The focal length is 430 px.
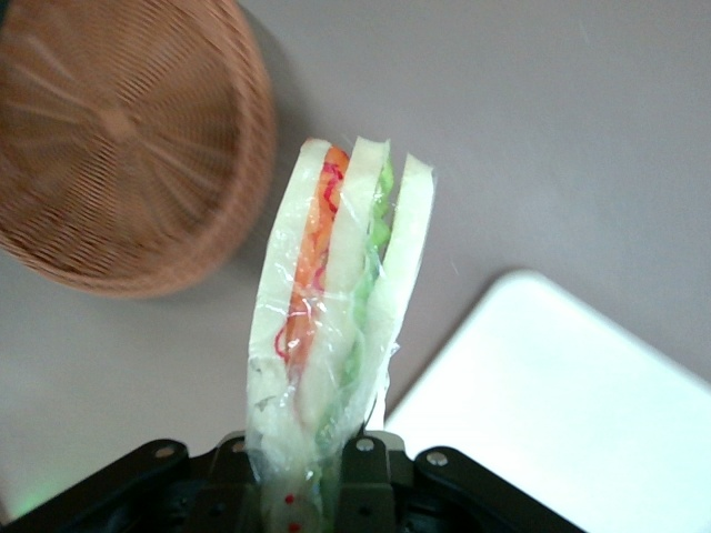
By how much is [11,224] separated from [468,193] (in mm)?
409

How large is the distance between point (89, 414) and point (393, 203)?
48.8cm

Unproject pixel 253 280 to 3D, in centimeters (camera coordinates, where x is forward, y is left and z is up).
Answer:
(42.2, 10.2, -0.8)

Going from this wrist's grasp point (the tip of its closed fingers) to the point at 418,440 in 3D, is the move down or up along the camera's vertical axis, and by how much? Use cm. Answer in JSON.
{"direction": "down", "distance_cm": 12.6}

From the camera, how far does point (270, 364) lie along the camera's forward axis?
12.5cm

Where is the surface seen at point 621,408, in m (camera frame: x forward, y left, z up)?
(0.428, -0.263, -0.136)

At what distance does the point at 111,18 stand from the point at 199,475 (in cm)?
39.8

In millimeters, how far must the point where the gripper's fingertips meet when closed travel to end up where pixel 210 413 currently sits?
358

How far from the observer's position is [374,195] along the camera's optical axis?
155 millimetres

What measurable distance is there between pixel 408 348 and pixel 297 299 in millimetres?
311

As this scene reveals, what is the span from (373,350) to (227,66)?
31.9 cm

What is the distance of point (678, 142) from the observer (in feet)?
1.171

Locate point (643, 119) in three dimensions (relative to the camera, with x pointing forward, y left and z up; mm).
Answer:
(354, -236, 127)

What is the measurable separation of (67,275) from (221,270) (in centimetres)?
13.2

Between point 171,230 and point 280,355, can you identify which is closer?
point 280,355

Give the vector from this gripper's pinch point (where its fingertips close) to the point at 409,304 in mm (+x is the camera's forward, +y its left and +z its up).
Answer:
(254, -61, 21)

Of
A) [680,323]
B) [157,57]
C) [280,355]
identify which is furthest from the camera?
[680,323]

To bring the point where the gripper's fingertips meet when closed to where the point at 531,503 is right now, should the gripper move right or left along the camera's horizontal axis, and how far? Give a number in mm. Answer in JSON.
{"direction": "right", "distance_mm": 50}

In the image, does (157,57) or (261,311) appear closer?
(261,311)

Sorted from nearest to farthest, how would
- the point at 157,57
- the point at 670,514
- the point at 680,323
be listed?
the point at 157,57, the point at 680,323, the point at 670,514

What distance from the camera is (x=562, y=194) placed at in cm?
37.6

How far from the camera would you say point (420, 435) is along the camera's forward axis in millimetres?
455

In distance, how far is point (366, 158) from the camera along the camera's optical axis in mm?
164

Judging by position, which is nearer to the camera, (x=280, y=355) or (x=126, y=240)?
(x=280, y=355)

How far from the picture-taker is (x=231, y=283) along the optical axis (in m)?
0.424

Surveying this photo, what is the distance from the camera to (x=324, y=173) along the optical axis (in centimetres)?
15.9

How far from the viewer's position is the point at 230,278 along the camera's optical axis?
16.64 inches
